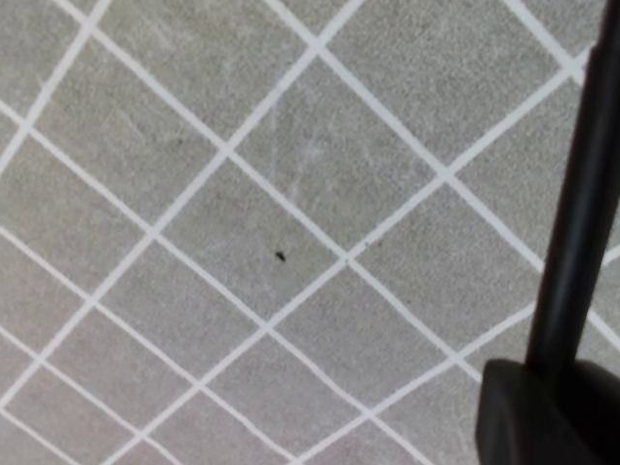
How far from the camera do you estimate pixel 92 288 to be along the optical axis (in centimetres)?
20.4

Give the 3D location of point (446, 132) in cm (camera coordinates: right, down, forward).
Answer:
(3.6, -2.6, 15.8)

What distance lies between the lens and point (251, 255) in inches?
7.31

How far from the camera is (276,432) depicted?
0.217m

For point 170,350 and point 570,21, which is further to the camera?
point 170,350

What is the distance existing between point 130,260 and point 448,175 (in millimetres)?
106

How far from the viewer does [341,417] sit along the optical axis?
20.8 centimetres

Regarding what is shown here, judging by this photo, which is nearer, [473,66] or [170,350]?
[473,66]

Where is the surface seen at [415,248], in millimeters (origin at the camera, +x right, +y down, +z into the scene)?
(31, 5, 174)

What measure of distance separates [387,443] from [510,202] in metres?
0.099

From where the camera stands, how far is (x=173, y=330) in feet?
0.675

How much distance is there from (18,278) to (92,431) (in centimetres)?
7.2

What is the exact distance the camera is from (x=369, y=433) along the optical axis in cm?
20.9

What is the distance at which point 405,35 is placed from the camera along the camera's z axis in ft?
0.490

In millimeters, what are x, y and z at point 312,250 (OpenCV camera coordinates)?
(1, 5, 181)

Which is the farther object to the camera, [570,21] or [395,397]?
[395,397]

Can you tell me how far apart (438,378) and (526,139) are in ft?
0.269

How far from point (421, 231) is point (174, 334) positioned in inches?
3.71

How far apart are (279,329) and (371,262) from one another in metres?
0.041

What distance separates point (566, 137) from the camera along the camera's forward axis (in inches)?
6.02

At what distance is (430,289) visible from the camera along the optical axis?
17.9 centimetres
